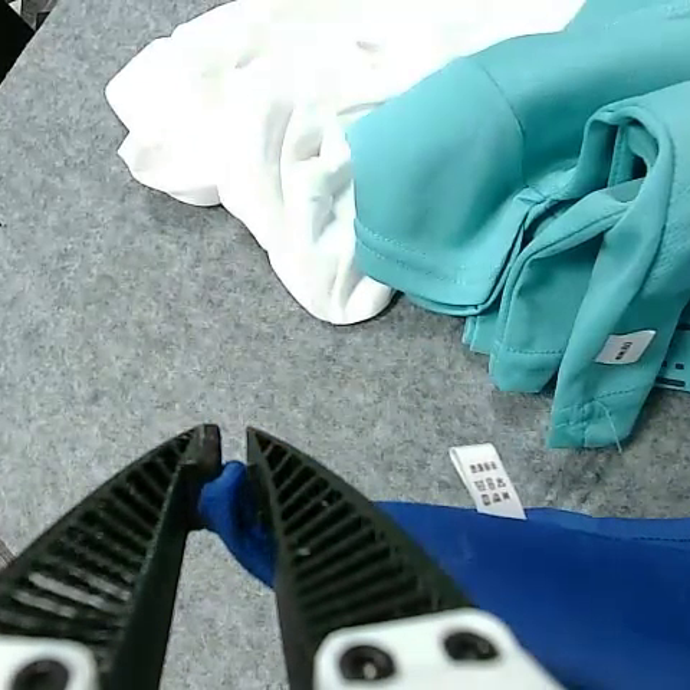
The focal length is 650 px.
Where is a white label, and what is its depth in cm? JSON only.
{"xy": [486, 479], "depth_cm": 25.1}
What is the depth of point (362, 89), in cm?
30.1
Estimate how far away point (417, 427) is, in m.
0.266
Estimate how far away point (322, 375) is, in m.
0.289
